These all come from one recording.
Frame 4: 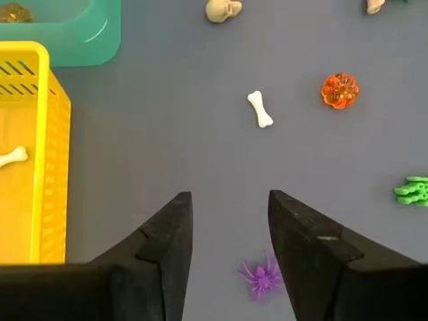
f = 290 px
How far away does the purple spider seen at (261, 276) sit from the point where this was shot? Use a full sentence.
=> The purple spider seen at (261, 276) has a depth from the camera of 7.6 inches.
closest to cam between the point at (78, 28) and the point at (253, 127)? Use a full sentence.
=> For the point at (78, 28) versus the point at (253, 127), closer to the camera is the point at (78, 28).
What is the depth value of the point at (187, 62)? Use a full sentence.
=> The distance between the lens and the point at (187, 62) is 8.0 inches.
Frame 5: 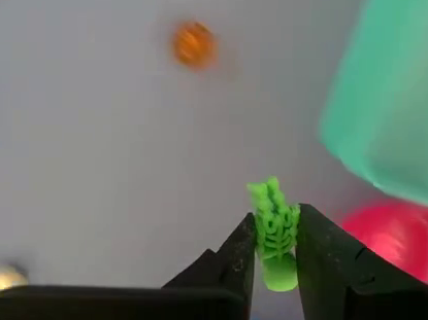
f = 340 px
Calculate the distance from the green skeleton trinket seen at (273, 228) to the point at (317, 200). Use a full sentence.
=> A straight line from the green skeleton trinket seen at (273, 228) to the point at (317, 200) would be 5.4 inches long.
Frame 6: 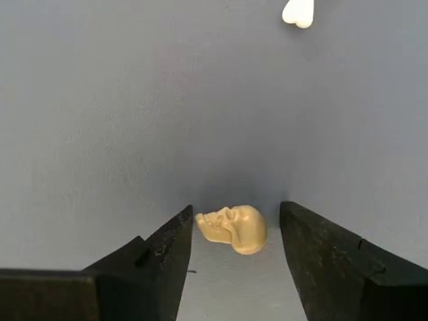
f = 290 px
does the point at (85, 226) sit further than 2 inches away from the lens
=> Yes
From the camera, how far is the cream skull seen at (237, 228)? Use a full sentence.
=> The distance from the camera to the cream skull seen at (237, 228) is 4.0 inches.
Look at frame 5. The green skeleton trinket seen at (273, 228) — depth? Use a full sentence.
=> The camera depth at the green skeleton trinket seen at (273, 228) is 3.7 inches.
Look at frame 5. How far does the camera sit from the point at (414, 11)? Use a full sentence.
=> From the lens, the point at (414, 11) is about 7.9 inches away.
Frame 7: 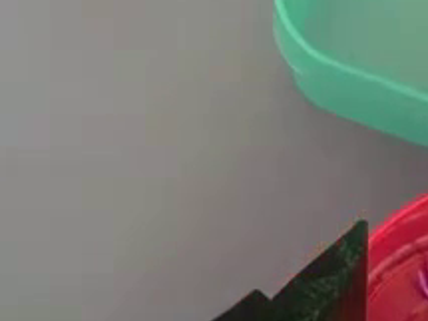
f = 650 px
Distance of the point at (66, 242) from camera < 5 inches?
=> No
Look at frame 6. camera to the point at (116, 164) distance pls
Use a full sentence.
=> The distance from the camera to the point at (116, 164) is 4.0 inches.
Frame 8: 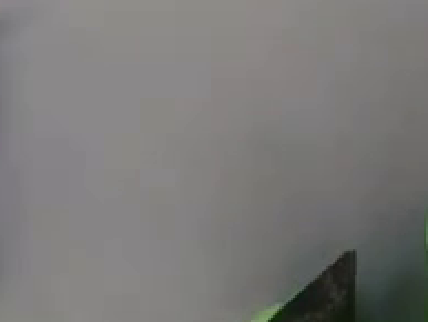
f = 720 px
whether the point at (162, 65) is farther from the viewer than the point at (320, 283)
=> Yes
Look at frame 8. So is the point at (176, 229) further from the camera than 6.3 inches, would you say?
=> No
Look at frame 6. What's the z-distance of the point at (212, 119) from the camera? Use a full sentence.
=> Along the camera's viewing axis, the point at (212, 119) is 3.9 inches out.
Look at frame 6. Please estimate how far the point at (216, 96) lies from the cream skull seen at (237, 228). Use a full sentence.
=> Measured point to point, the point at (216, 96) and the cream skull seen at (237, 228) are 1.8 inches apart.
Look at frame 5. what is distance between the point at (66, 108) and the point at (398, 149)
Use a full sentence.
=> A straight line from the point at (66, 108) to the point at (398, 149) would be 8.2 inches long.
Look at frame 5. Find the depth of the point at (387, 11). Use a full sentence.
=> The point at (387, 11) appears at a camera distance of 7.8 inches.
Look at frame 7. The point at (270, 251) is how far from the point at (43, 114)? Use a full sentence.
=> distance from the point at (43, 114) to the point at (270, 251) is roughly 3.0 inches
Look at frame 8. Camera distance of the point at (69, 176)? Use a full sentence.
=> The camera depth at the point at (69, 176) is 4.7 inches.
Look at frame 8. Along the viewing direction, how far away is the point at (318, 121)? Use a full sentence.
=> The z-distance from the camera to the point at (318, 121) is 4.3 inches.
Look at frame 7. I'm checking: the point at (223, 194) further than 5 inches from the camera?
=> Yes
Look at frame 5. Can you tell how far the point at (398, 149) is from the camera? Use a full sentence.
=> The point at (398, 149) is at a depth of 8.6 inches.
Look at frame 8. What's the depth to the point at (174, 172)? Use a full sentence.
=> The point at (174, 172) sits 4.5 inches from the camera.
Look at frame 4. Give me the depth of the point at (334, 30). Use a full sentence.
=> The point at (334, 30) lies at roughly 8.2 inches from the camera.
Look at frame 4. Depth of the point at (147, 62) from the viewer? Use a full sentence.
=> The camera is separated from the point at (147, 62) by 7.9 inches.
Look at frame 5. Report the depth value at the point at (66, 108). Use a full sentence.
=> The point at (66, 108) appears at a camera distance of 7.4 inches.
